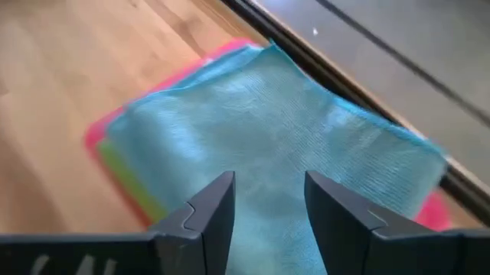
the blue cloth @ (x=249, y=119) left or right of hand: left
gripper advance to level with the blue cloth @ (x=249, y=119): 8.3 cm
